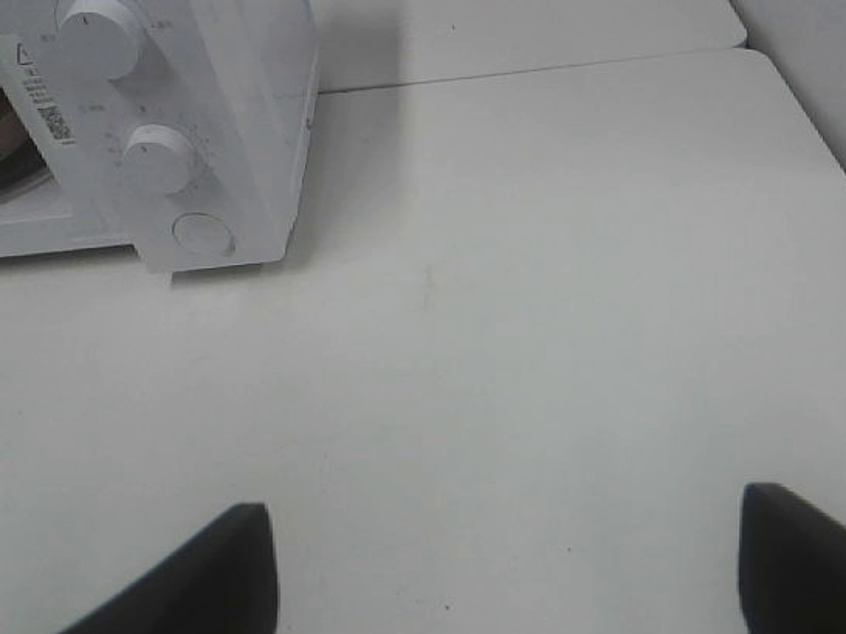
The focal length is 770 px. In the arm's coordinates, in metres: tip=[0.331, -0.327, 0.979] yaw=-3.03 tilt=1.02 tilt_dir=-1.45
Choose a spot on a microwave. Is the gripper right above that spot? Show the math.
Microwave: pixel (157, 117)
Going straight down, the gripper lands: below the image
Error right in the image ≈ -0.186 m
Error up in the image ≈ 0.324 m
Image right, in the arm's axes = (cos(yaw), sin(yaw)) = (cos(-3.03), sin(-3.03)) = (-0.994, -0.111)
Image up, in the arm's axes = (-sin(yaw), cos(yaw)) = (0.111, -0.994)
Move = error right * image right + error up * image up = -0.186 * (-0.994, -0.111) + 0.324 * (0.111, -0.994) = (0.221, -0.301) m
Target = tip + move = (0.331, -0.327) + (0.221, -0.301) = (0.552, -0.628) m
Distance to move = sqrt(0.221^2 + (-0.301)^2) = 0.373 m
Lined up (within 0.02 m)? 0.373 >= 0.02, so no
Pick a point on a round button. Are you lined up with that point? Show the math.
Round button: pixel (101, 34)
Going straight down, the gripper lands: below the image
Error right in the image ≈ -0.191 m
Error up in the image ≈ 0.313 m
Image right, in the arm's axes = (cos(yaw), sin(yaw)) = (cos(-3.03), sin(-3.03)) = (-0.994, -0.111)
Image up, in the arm's axes = (-sin(yaw), cos(yaw)) = (0.111, -0.994)
Move = error right * image right + error up * image up = -0.191 * (-0.994, -0.111) + 0.313 * (0.111, -0.994) = (0.225, -0.290) m
Target = tip + move = (0.331, -0.327) + (0.225, -0.290) = (0.556, -0.617) m
Distance to move = sqrt(0.225^2 + (-0.290)^2) = 0.367 m
Lined up (within 0.02 m)? 0.367 >= 0.02, so no
